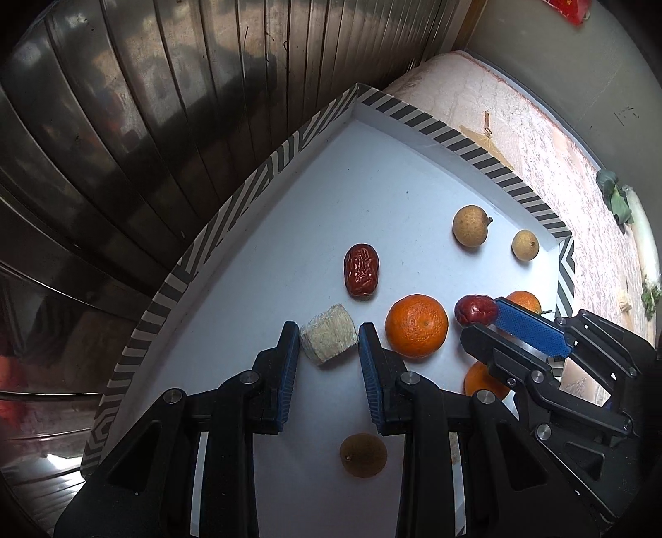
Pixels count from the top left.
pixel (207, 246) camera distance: 11.1 cm
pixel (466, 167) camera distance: 16.8 cm
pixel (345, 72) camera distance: 20.3 cm
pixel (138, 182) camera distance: 9.8 cm
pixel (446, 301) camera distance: 14.6 cm
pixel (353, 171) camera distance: 16.8 cm
